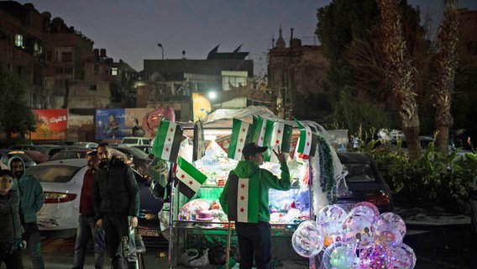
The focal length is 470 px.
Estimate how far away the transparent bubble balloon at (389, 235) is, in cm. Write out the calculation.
Opposite edges: (375, 236), (403, 236)
Actual size ≈ 35.1 cm
Apparent size = 403 - 375 = 28 px
Depth = focal length · actual size / apparent size = 470 · 35.1 / 28 = 589.2 cm
